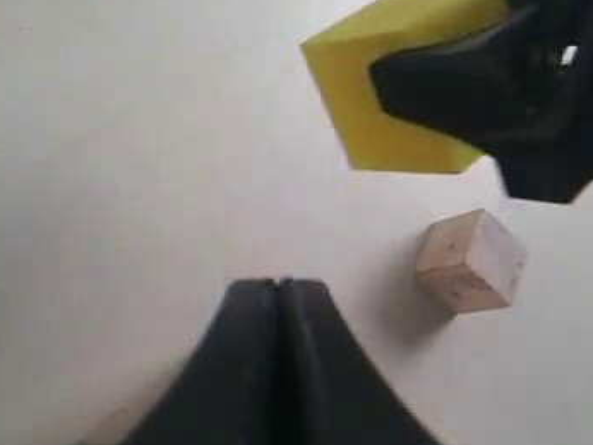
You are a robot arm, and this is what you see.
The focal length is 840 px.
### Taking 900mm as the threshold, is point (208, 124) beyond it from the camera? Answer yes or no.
no

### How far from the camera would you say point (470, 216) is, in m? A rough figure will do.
0.48m

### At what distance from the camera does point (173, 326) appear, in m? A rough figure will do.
0.39m

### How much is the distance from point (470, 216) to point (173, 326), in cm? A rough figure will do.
18cm

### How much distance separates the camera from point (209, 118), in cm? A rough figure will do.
43cm

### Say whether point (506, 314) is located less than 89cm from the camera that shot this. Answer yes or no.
yes

